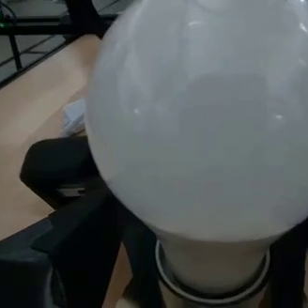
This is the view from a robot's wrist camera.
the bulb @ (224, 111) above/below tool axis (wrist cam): 41 mm up
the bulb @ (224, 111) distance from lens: 57 mm
